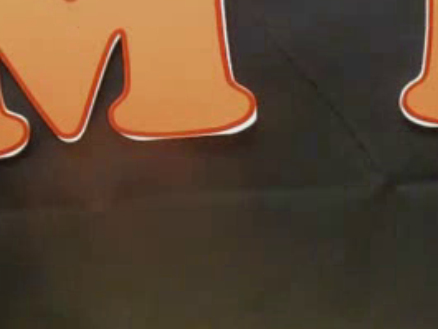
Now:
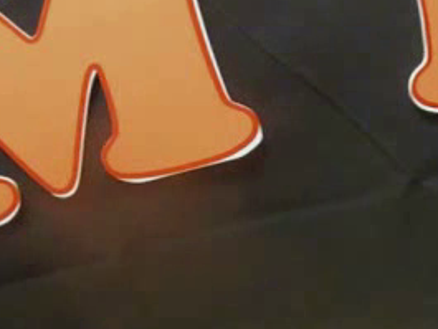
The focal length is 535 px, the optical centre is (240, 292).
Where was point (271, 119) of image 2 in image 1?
[268, 105]
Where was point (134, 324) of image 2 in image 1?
[106, 270]
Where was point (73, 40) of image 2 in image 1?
[106, 5]
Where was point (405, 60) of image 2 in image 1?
[402, 72]
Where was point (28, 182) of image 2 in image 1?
[40, 123]
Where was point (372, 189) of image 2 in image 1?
[347, 183]
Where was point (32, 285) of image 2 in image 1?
[22, 219]
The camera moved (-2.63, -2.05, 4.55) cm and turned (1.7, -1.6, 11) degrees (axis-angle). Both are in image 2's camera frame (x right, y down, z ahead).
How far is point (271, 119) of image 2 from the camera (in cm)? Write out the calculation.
Same point in image 1: (268, 105)
Lens distortion: too large to triangulate
Depth ≈ 46.0 cm
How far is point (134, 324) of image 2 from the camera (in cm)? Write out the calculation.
Same point in image 1: (106, 270)
Lens distortion: too large to triangulate
Depth ≈ 55.6 cm
